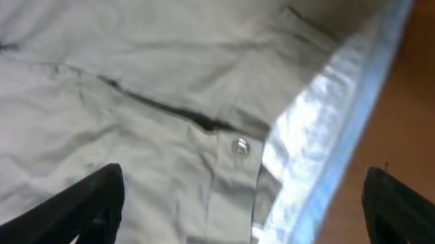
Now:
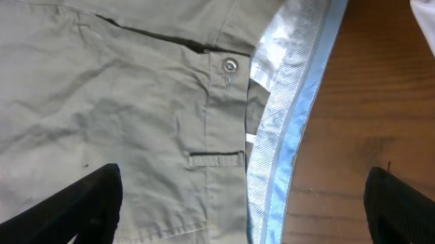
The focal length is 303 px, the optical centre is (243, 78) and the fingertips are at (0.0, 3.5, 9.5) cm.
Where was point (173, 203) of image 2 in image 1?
out of view
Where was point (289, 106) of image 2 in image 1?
[303, 202]
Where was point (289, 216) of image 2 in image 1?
out of view
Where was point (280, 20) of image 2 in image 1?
[302, 104]
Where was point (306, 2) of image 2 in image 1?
[333, 86]
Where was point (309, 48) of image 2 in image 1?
[332, 140]
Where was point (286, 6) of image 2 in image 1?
[309, 87]
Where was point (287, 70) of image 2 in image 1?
[305, 162]
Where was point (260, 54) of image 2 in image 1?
[275, 138]
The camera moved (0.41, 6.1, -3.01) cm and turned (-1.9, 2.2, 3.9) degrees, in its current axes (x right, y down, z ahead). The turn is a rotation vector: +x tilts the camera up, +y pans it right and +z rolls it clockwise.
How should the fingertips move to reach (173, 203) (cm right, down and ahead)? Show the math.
Match in image 1: out of view, so can't triangulate
Depth by eye ≈ 28.8 cm
Right of the camera = (x - centre x) · depth / focal length = (173 - 243) · 28.8 / 303 = -6.7 cm
Down from the camera = (y - centre y) · depth / focal length = (203 - 78) · 28.8 / 303 = 11.9 cm
Offset = (right, down, depth) - fingertips = (-6.7, 11.9, 28.8) - (0.0, 3.5, 9.5) = (-6.7, 8.4, 19.3) cm
Between the fingers? no
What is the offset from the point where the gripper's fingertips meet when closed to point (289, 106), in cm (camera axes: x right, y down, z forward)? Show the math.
Match in image 1: (303, 202)
Lens distortion: small
Corrected for the turn = (303, 202) rotated by (1.9, -2.2, -3.9) degrees = (298, 186)
Parallax in y = 186 - 106 = 80 px
Pixels from centre = 186 - 78 = 108 px
Depth = (focal length · move down - pixels from centre · move ahead) / parallax = (303 · 6.1 - 108 · (-3.01)) / 80 = (1848.3 - (-325.08)) / 80 = 2173.38 / 80 = 27.2 cm
Right of the camera = (x - centre x) · depth / focal length = (289 - 243) · 27.2 / 303 = 4.1 cm
Down from the camera = (y - centre y) · depth / focal length = (106 - 78) · 27.2 / 303 = 2.5 cm
Offset = (right, down, depth) - fingertips = (4.1, 2.5, 27.2) - (0.0, 3.5, 9.5) = (4.1, -1.0, 17.7) cm
Between the fingers? no
